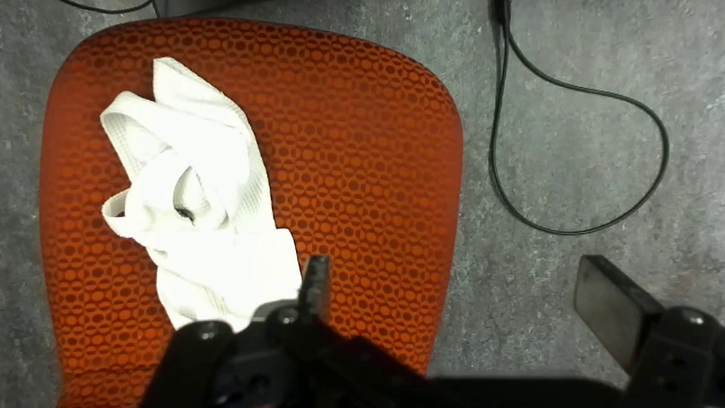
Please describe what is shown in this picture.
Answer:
The picture shows a crumpled white cloth lying on an orange patterned chair seat above a grey floor, with a thin black cable to the right and parts of a black gripper at the bottom edge.
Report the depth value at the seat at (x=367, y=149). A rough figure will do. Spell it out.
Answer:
fifty-six centimetres
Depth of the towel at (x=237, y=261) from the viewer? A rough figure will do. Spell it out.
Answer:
fifty-four centimetres
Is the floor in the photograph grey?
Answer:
Yes, it is grey.
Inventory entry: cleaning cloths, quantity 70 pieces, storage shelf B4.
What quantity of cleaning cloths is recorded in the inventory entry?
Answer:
The recorded quantity is 70 pieces.
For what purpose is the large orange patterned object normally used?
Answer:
It is normally used for sitting on.
